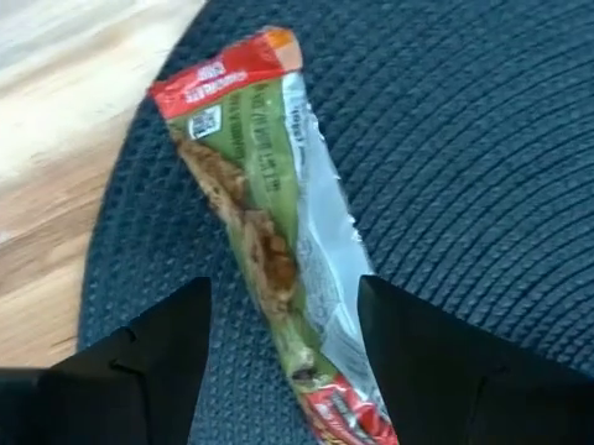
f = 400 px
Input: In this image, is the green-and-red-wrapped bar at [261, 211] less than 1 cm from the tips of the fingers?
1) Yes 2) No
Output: 2
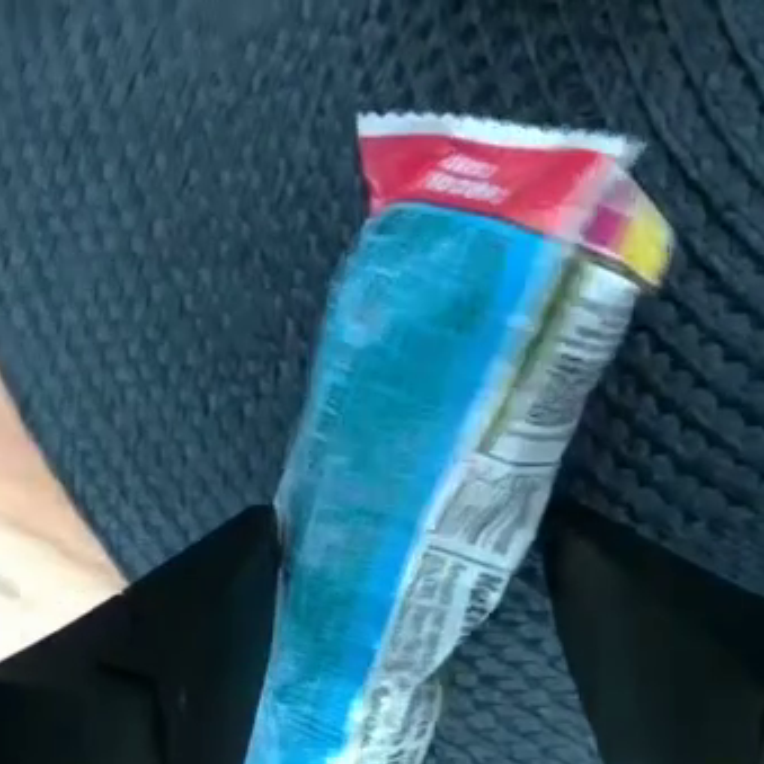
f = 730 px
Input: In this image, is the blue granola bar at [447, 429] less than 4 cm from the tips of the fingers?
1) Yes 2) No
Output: 1
